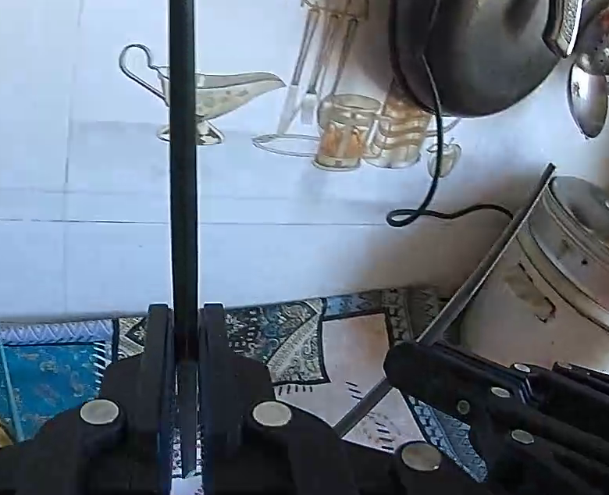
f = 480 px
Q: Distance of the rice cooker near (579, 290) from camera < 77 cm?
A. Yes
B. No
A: A.
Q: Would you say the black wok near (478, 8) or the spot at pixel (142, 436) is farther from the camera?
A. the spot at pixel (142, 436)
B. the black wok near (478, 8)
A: B.
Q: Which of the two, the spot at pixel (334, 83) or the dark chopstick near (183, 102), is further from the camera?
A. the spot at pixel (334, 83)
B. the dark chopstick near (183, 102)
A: A.
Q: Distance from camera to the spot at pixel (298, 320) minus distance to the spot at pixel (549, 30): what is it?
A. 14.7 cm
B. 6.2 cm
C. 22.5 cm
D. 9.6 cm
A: C.
